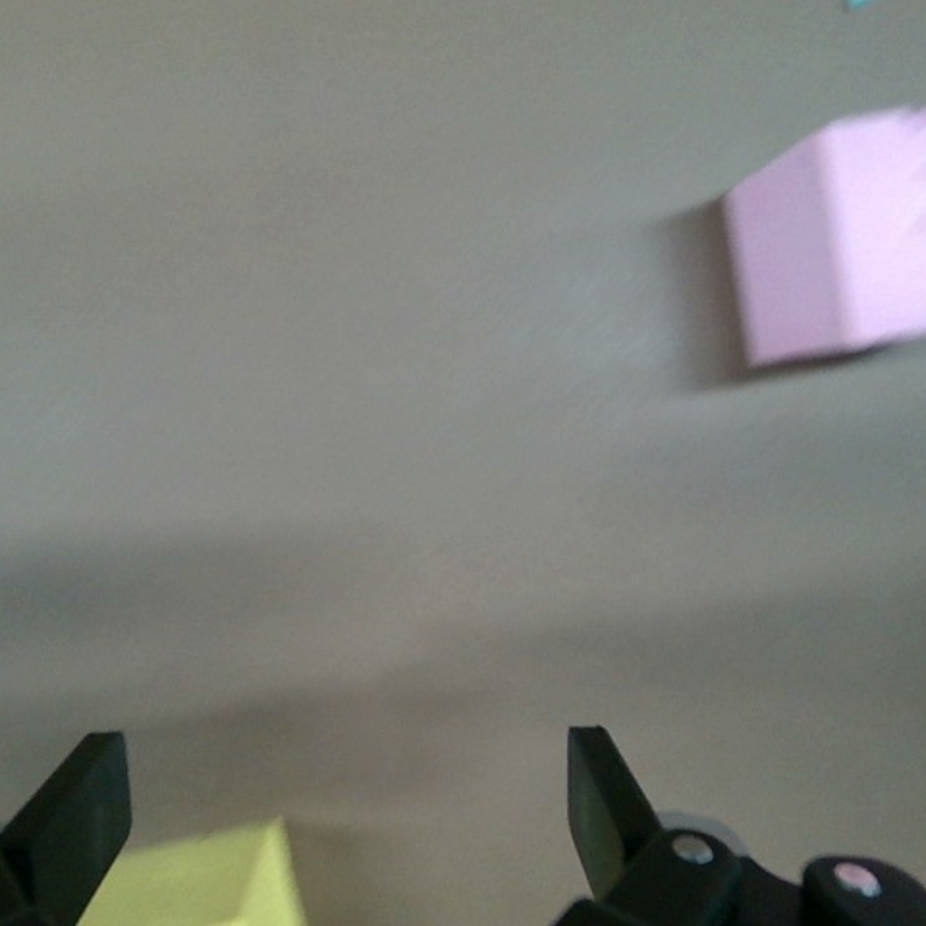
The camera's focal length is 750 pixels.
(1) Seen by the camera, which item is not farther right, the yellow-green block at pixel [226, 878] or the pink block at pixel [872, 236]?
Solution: The yellow-green block.
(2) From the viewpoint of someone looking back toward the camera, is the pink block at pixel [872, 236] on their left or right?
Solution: Left.
